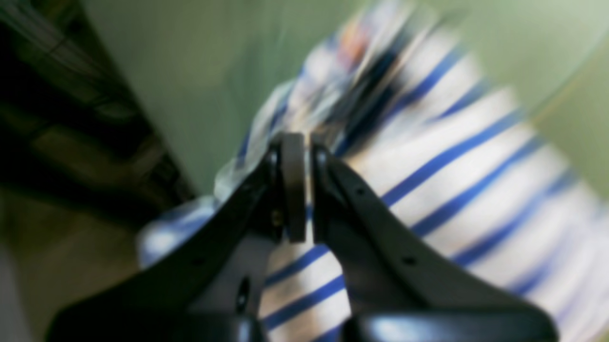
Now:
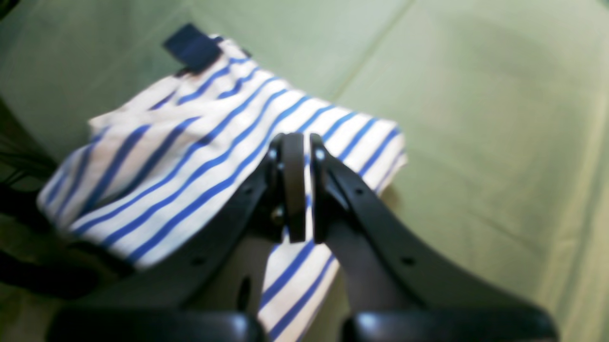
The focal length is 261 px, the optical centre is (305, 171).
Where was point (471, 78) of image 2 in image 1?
out of view
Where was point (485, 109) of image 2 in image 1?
out of view
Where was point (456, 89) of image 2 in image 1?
out of view
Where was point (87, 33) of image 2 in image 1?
out of view
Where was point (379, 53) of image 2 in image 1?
[590, 87]
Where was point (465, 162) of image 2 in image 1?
out of view
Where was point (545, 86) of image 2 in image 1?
out of view
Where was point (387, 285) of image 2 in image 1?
on the gripper
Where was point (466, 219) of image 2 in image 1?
out of view
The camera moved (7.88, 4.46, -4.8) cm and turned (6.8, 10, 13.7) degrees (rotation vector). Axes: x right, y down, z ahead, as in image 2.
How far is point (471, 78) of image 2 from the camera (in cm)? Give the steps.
In image 1: out of view, so can't triangulate
Estimated depth ≈ 26.5 cm
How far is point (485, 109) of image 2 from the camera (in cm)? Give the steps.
In image 1: out of view, so can't triangulate
Estimated depth ≈ 25.1 cm
